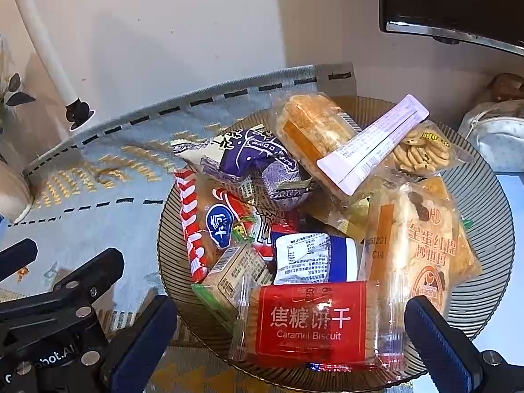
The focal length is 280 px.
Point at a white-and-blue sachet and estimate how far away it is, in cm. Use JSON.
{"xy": [312, 263], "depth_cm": 16.2}
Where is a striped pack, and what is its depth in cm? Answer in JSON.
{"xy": [195, 230], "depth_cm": 18.4}
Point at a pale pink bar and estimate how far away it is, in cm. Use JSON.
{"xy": [370, 144], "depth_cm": 15.9}
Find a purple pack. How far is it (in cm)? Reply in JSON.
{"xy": [258, 167], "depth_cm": 17.9}
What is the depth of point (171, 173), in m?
0.337
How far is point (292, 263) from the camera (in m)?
0.172
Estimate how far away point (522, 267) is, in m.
0.207
